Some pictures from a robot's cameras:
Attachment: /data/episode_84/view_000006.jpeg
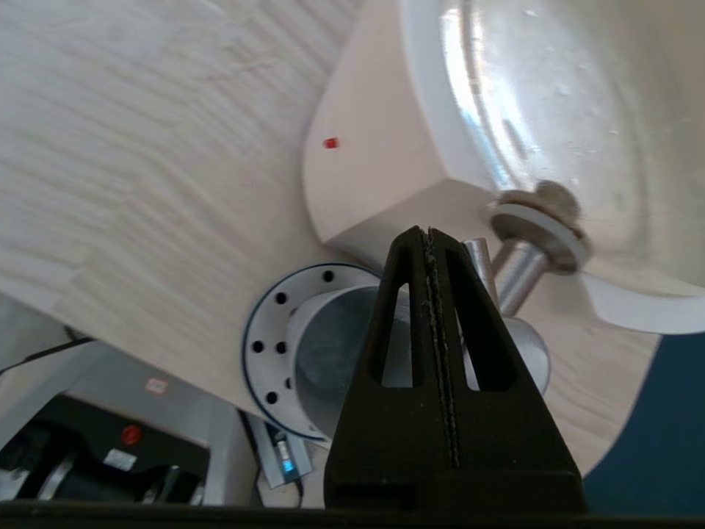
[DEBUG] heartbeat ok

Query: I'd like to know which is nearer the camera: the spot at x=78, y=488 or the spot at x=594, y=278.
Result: the spot at x=594, y=278
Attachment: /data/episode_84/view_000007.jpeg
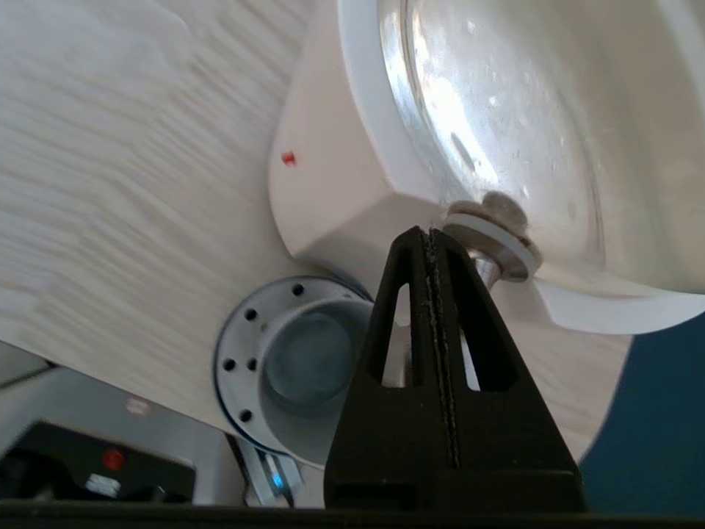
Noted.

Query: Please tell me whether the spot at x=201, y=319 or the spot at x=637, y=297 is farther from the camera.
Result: the spot at x=201, y=319
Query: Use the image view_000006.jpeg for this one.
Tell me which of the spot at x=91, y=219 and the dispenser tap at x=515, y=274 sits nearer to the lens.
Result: the dispenser tap at x=515, y=274
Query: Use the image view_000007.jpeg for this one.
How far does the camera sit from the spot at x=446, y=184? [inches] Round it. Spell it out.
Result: six inches
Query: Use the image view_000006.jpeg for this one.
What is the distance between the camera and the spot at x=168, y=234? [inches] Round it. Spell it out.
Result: fourteen inches
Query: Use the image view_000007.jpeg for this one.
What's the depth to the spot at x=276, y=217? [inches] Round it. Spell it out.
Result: fourteen inches
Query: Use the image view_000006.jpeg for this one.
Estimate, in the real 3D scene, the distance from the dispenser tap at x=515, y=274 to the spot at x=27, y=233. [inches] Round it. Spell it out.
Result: thirteen inches
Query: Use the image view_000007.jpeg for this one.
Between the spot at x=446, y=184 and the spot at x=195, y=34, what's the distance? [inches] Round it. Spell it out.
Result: twelve inches
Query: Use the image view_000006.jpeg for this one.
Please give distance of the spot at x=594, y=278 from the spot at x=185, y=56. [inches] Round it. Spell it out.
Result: thirteen inches
